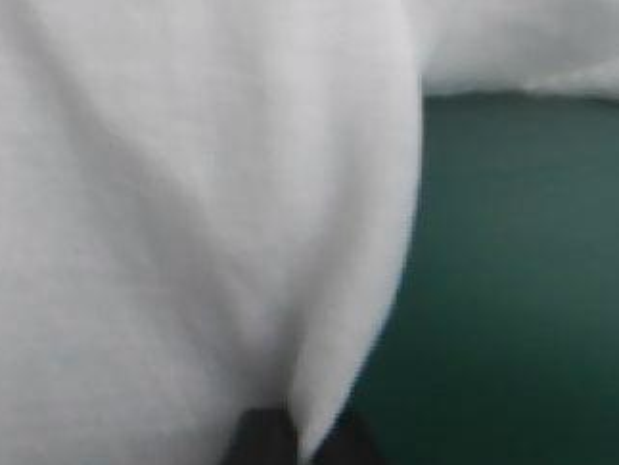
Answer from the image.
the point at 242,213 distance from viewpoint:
0.11 m
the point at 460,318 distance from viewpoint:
0.12 m
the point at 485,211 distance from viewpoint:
0.12 m
